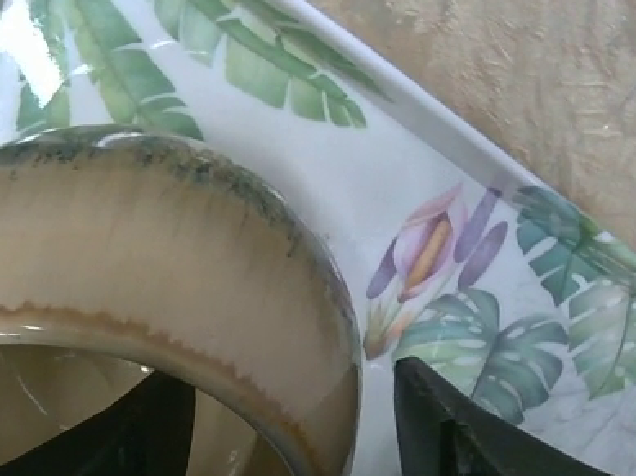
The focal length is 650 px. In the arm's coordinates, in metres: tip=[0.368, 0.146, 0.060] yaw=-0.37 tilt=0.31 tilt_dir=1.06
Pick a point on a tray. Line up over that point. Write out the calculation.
Tray: pixel (82, 12)
Spot straight below the gripper: (293, 367)
Offset right in the image ≈ -0.046 m
Offset up in the image ≈ 0.071 m
Image right, in the arm's axes = (cos(yaw), sin(yaw)) = (cos(-0.37), sin(-0.37)) = (0.932, -0.362)
Image up, in the arm's axes = (-sin(yaw), cos(yaw)) = (0.362, 0.932)
Move = offset right · image right + offset up · image up = -0.046 · (0.932, -0.362) + 0.071 · (0.362, 0.932) = (-0.017, 0.083) m
Target = tip + move = (0.368, 0.146) + (-0.017, 0.083) = (0.351, 0.229) m
Distance to move = √((-0.017)² + 0.083²) = 0.085 m
Lined up before moving (within 0.02 m)? 0.085 ≥ 0.02, so no
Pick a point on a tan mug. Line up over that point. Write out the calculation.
Tan mug: pixel (82, 259)
Spot straight below the gripper: (293, 367)
Offset right in the image ≈ -0.030 m
Offset up in the image ≈ 0.053 m
Image right, in the arm's axes = (cos(yaw), sin(yaw)) = (cos(-0.37), sin(-0.37)) = (0.932, -0.362)
Image up, in the arm's axes = (-sin(yaw), cos(yaw)) = (0.362, 0.932)
Move = offset right · image right + offset up · image up = -0.030 · (0.932, -0.362) + 0.053 · (0.362, 0.932) = (-0.009, 0.060) m
Target = tip + move = (0.368, 0.146) + (-0.009, 0.060) = (0.359, 0.206) m
Distance to move = √((-0.009)² + 0.060²) = 0.061 m
Lined up before moving (within 0.02 m)? 0.061 ≥ 0.02, so no
